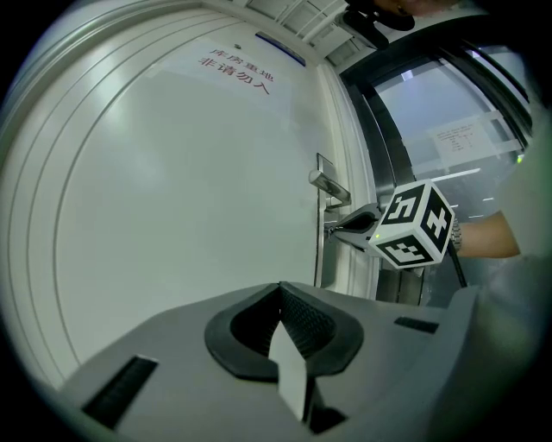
Is the white door near (173,217) nearer than 5.3 cm to the camera or not? (yes/no)
Answer:
no
Report the depth value at the spot at pixel (362,111). No need to be exact.
Answer:
58 cm
Which sits in front relative to the camera, the spot at pixel (173,143) or the spot at pixel (289,237)?
Answer:
the spot at pixel (173,143)
How far back from the lens is the spot at pixel (281,213)? No need to be exact.
Answer:
22 cm
